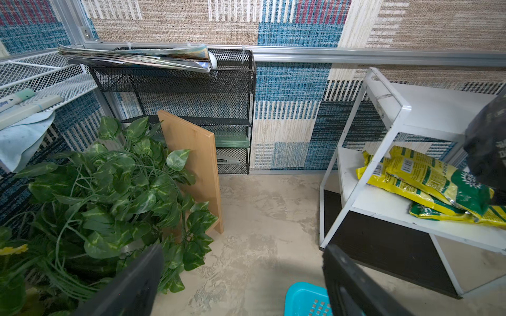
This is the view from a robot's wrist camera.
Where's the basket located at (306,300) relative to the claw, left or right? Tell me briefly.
Should be right.
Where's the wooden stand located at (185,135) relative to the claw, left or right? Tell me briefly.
Should be left.
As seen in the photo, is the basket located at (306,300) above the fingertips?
No.
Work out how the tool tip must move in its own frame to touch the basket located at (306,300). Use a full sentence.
The gripper should go 10.9 cm to the right, 26.6 cm down and 10.5 cm forward.
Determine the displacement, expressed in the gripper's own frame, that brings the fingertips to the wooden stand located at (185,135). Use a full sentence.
You'd move 11.6 cm to the left, 3.9 cm down and 26.4 cm forward.
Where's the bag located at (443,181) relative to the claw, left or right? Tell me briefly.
Should be right.
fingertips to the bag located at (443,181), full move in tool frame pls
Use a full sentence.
Move the gripper 36.4 cm to the right, 10.0 cm down and 20.3 cm forward.
